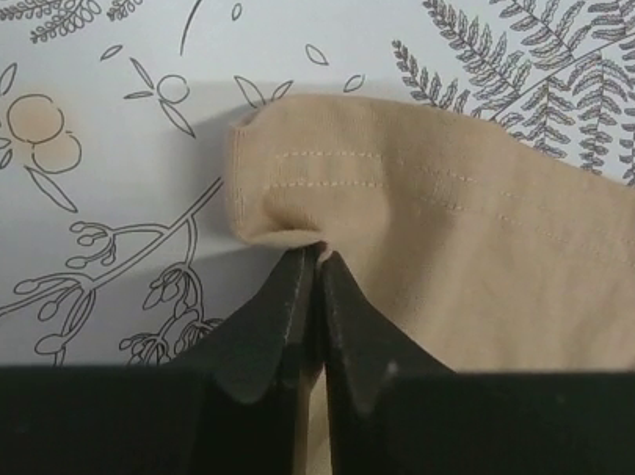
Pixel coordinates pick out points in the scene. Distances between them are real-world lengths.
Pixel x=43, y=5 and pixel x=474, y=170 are 11 cm apart.
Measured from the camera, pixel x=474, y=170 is 17 cm away.
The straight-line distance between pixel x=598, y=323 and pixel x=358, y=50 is 12 cm.
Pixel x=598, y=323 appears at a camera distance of 20 cm.
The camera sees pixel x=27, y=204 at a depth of 13 cm.
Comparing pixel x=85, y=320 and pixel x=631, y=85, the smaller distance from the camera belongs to pixel x=85, y=320.
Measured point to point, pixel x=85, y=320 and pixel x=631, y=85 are 18 cm apart.
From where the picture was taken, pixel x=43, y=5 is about 12 cm away.
